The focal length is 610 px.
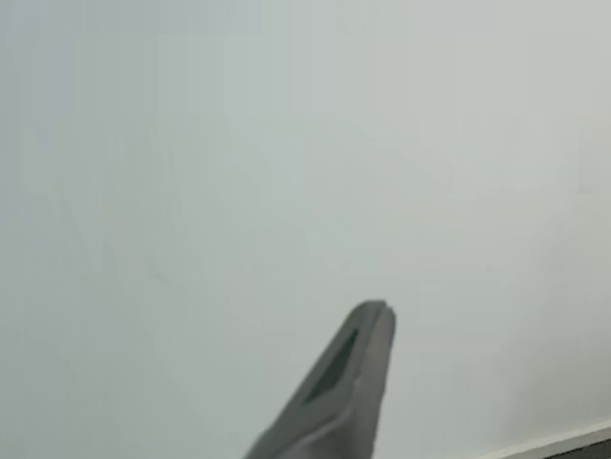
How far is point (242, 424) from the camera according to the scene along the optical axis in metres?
0.65

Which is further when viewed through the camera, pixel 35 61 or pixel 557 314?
pixel 557 314

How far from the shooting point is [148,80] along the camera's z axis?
0.53 metres

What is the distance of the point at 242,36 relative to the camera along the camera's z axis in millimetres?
526

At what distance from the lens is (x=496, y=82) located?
1.891 feet

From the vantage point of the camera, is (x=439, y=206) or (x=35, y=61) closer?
(x=35, y=61)

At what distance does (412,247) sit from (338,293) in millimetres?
86

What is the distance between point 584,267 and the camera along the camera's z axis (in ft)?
2.23

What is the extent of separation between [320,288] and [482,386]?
0.829 ft

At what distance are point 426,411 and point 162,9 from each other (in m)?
0.49

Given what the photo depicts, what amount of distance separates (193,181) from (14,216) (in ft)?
0.43

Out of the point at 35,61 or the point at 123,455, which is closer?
the point at 35,61

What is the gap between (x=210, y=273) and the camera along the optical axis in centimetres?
59.0

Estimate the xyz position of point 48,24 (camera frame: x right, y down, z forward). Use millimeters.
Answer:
(-172, -143, 503)

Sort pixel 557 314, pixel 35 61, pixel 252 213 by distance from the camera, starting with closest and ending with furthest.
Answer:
pixel 35 61 < pixel 252 213 < pixel 557 314

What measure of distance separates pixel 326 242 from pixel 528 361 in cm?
31.2

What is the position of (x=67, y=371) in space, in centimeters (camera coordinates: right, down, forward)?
(-19.7, 12.4, 59.7)

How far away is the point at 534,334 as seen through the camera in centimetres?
69.8

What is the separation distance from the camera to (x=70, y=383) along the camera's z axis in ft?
1.97

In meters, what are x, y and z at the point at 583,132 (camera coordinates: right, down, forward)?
(0.293, -0.110, 0.613)

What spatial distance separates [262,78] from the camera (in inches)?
21.23

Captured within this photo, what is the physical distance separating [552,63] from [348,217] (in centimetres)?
25.5

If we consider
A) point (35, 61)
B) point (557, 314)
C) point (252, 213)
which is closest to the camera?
point (35, 61)
